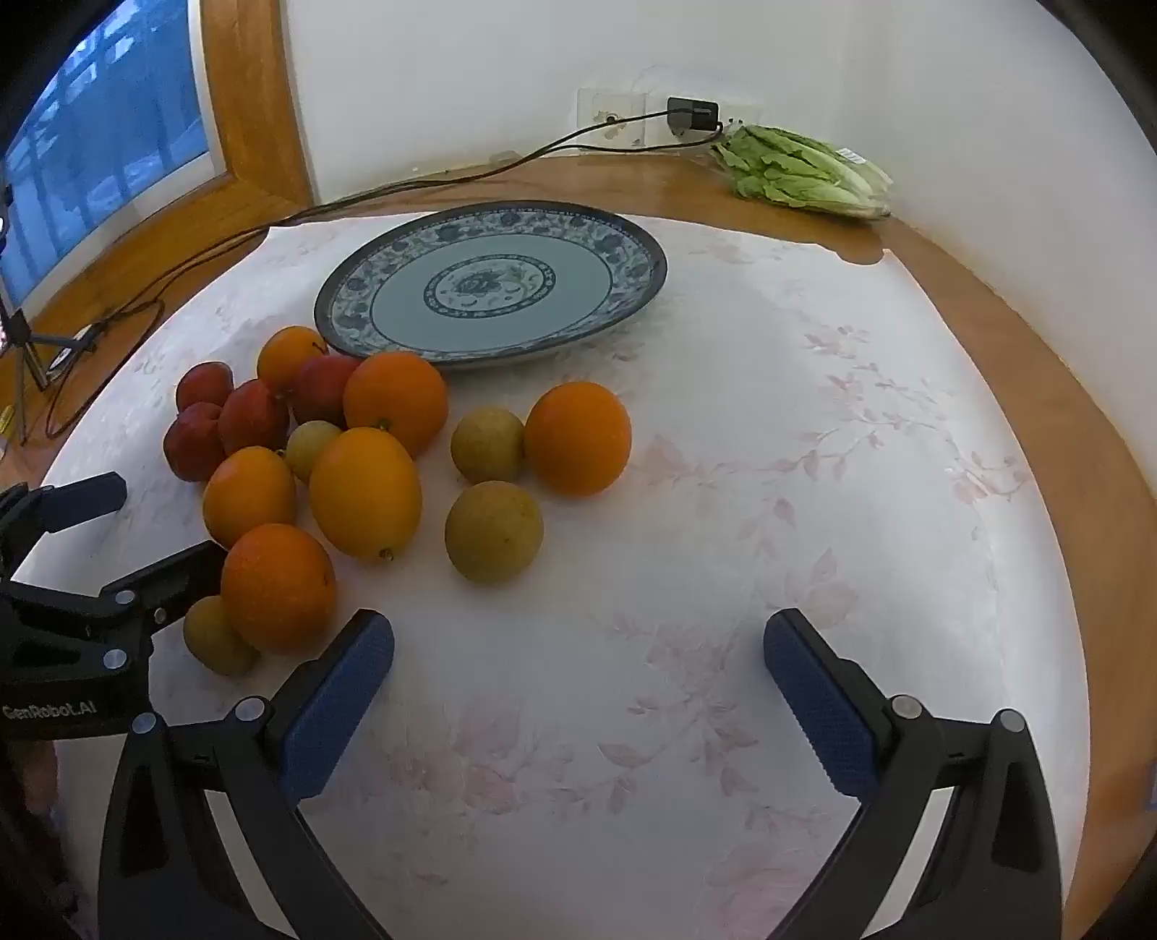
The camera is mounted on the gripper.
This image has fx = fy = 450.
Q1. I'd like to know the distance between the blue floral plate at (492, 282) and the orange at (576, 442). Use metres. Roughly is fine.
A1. 0.13 m

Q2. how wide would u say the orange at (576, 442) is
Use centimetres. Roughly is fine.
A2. 3 cm

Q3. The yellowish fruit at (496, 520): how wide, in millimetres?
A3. 26 mm

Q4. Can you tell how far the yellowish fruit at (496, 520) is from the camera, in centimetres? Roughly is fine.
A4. 11 cm

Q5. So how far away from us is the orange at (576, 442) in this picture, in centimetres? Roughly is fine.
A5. 12 cm

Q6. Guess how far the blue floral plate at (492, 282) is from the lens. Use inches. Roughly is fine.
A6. 8 in

